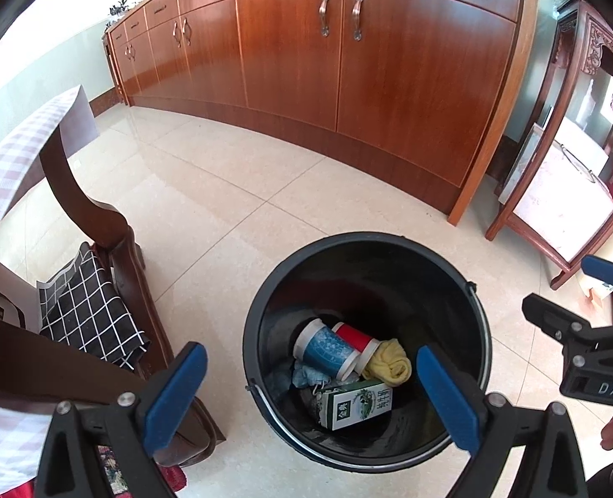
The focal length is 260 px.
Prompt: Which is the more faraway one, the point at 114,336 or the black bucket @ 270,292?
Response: The point at 114,336

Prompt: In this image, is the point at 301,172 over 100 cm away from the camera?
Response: No

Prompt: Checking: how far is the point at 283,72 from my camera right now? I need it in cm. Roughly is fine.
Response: Around 65 cm

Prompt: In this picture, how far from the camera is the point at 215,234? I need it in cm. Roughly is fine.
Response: Around 61 cm

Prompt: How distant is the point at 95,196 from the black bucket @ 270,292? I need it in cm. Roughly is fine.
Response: Around 99 cm

